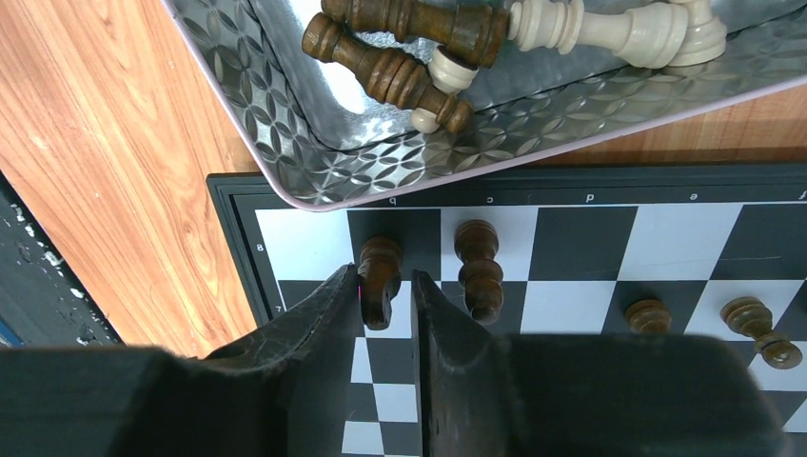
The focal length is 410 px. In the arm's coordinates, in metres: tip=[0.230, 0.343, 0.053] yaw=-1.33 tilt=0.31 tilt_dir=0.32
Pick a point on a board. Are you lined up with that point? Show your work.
Board: pixel (666, 239)
Where the gripper would land: (383, 275)
Offset right in the picture ≈ 0.107 m
Offset up in the picture ≈ 0.007 m
Picture right, in the arm's axes = (cos(yaw), sin(yaw)) = (cos(-1.33), sin(-1.33)) = (0.238, -0.971)
Picture up, in the arm's axes = (-sin(yaw), cos(yaw)) = (0.971, 0.238)
Move = offset right × picture right + offset up × picture up = 0.107 × (0.238, -0.971) + 0.007 × (0.971, 0.238) = (0.032, -0.102) m
New position = tip + move = (0.230, 0.343) + (0.032, -0.102) = (0.262, 0.241) m
Distance to move = √(0.032² + (-0.102)²) = 0.107 m
Lined up (within 0.02 m)? 0.107 ≥ 0.02, so no
